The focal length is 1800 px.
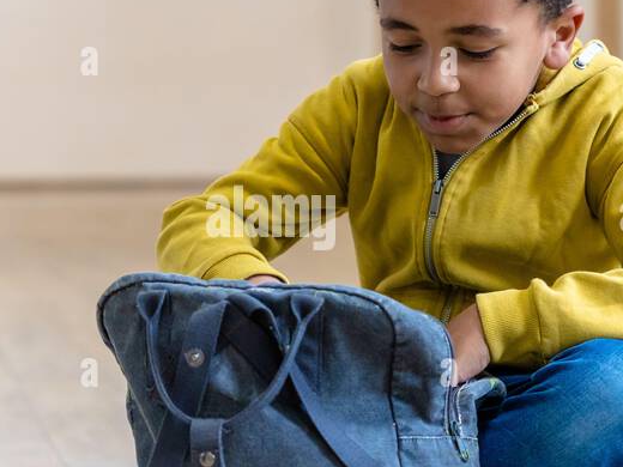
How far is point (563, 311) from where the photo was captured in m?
1.55

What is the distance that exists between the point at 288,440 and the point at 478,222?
34cm

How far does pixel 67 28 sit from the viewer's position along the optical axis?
10.9 metres

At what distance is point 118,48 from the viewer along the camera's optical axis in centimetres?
1100

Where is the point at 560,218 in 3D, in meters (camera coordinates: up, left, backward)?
(0.01, -0.23, -1.68)

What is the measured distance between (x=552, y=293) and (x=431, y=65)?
0.74ft

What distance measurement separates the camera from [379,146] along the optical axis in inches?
68.9

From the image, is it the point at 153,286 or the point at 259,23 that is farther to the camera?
the point at 259,23

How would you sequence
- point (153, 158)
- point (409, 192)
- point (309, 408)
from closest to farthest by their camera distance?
point (309, 408) < point (409, 192) < point (153, 158)

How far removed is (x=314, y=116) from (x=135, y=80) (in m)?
9.39

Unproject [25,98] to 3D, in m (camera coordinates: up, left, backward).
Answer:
(0.82, 1.74, -10.90)

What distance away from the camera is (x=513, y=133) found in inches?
66.3

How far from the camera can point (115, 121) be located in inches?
435

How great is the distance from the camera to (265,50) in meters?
11.2

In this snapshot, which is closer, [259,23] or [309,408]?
[309,408]

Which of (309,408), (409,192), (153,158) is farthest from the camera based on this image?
(153,158)

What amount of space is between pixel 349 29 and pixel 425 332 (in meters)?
8.93

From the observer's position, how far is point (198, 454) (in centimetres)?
145

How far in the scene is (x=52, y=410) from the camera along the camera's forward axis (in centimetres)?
279

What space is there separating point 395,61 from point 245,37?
9.67 metres

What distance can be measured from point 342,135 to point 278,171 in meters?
0.07

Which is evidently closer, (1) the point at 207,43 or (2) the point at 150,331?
(2) the point at 150,331

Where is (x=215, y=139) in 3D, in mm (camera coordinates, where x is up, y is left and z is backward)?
(586, 602, -11201)
